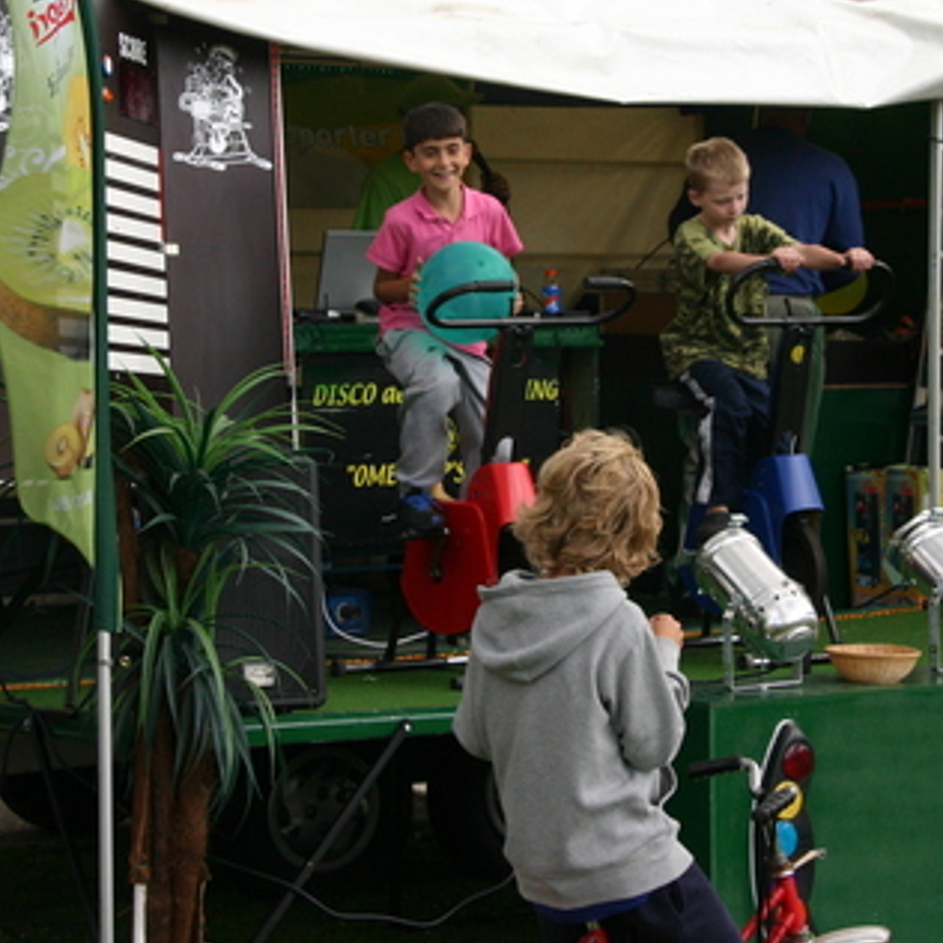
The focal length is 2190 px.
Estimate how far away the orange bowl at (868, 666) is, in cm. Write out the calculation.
Opposite edges: (827, 656), (922, 656)
Actual size ≈ 24.6 cm
Apparent size = 922 - 827 = 95 px
Depth = focal length * actual size / apparent size = 2190 * 24.6 / 95 = 567.1 cm
